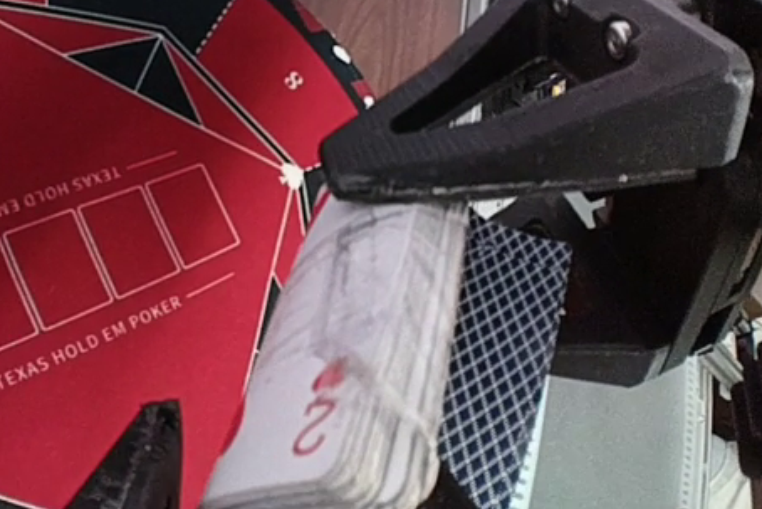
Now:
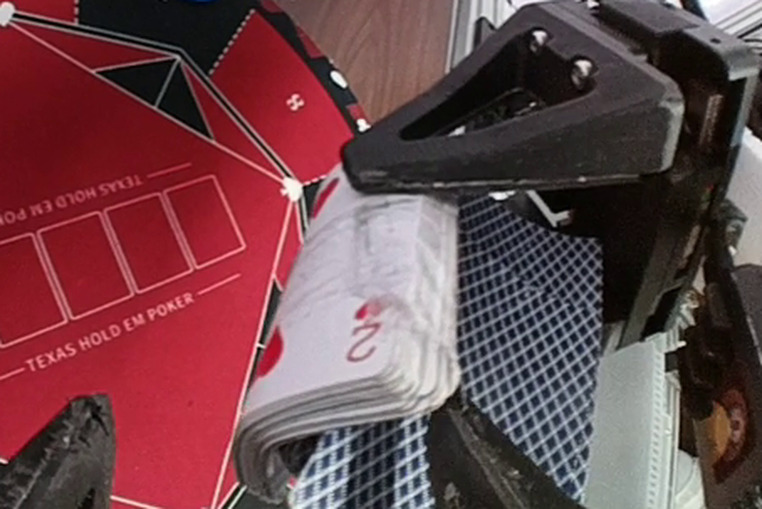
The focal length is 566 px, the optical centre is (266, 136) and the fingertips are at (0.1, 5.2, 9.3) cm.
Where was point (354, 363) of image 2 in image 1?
[300, 457]
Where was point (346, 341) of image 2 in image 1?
[297, 423]
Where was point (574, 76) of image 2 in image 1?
[611, 42]
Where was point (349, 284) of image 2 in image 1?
[315, 339]
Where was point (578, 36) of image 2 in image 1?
out of view
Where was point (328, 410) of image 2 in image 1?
out of view
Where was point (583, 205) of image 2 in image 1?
[624, 205]
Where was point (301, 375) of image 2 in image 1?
[248, 465]
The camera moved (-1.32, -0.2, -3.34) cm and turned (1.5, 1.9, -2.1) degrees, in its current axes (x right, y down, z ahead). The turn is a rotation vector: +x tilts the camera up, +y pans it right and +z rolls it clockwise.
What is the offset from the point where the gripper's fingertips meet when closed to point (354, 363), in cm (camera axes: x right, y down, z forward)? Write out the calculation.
Same point in image 1: (300, 457)
Lens distortion: too large to triangulate
Estimated depth: about 8.7 cm
Right of the camera: about 1.4 cm
Down from the camera: about 3.7 cm
Offset = (right, down, depth) - fingertips = (1.4, 3.7, 8.7) - (0.1, 5.2, 9.3) = (1.3, -1.5, -0.6) cm
Between the fingers? maybe
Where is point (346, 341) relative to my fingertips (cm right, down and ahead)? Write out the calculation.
Same point in image 1: (297, 423)
Lens distortion: significant, but it mostly cancels in the depth
Corrected for the turn = (297, 423) rotated by (-1.5, -1.9, 2.1) degrees = (268, 442)
Shift in y = 442 - 341 = 101 px
Pixels from centre = 442 - 136 = 306 px
Depth = (focal length * move down - pixels from centre * move ahead) / shift = (566 * (-0.2) - 306 * (-3.34)) / 101 = (-113.2 - (-1022.04)) / 101 = 908.84 / 101 = 9.0 cm
Right of the camera: about 1.3 cm
Down from the camera: about 3.4 cm
Offset = (right, down, depth) - fingertips = (1.3, 3.4, 9.0) - (0.1, 5.2, 9.3) = (1.2, -1.8, -0.3) cm
Between the fingers? maybe
